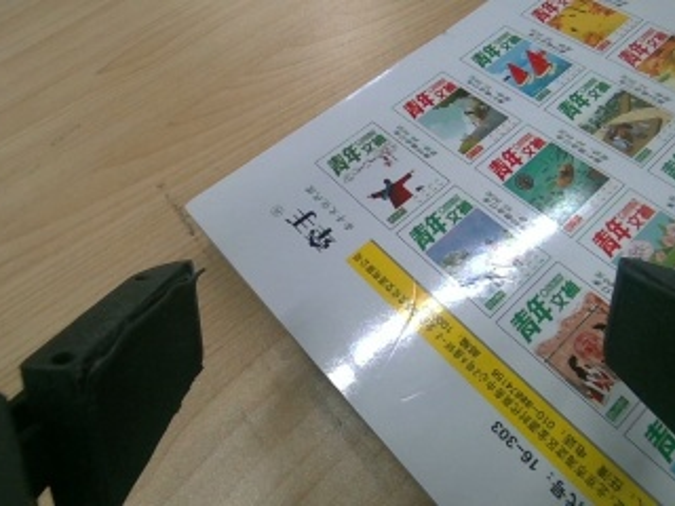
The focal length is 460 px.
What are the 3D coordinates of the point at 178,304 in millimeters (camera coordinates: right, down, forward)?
(-28, 9, 80)

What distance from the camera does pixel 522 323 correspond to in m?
0.114

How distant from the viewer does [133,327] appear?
6.9 centimetres

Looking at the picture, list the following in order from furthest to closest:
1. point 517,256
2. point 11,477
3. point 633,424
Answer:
point 517,256
point 633,424
point 11,477

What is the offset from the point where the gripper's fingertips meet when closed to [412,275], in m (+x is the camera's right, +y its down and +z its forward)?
(0.007, -0.001, 0.011)

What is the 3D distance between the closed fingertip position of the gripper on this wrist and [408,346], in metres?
0.017

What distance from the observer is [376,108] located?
0.154m

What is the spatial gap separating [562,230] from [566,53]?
0.073 m

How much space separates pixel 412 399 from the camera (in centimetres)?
10.9

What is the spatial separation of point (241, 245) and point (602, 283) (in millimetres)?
99

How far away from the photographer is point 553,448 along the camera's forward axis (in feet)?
0.327

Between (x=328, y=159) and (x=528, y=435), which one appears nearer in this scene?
(x=528, y=435)

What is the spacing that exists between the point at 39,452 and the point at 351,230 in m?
0.090

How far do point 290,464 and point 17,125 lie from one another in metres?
0.187

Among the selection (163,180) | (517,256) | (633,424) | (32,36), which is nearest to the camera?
(633,424)

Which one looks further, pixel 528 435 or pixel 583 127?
pixel 583 127

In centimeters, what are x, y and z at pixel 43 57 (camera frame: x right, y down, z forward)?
(-14.2, -9.4, 22.4)

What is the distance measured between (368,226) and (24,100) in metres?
0.180

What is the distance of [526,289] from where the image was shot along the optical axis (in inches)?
4.64

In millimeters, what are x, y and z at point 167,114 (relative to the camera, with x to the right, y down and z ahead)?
(-71, -58, 193)

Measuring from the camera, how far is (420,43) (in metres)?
0.194

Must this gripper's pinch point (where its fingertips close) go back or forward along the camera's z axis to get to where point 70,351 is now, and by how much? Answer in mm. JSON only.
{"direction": "back", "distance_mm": 50}

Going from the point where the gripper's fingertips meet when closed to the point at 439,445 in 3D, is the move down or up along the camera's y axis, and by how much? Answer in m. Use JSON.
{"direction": "down", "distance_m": 0.037}

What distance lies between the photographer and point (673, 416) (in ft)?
0.220

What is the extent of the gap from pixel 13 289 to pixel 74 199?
0.039 meters

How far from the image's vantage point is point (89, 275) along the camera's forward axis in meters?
0.160

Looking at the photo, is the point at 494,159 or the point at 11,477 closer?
the point at 11,477
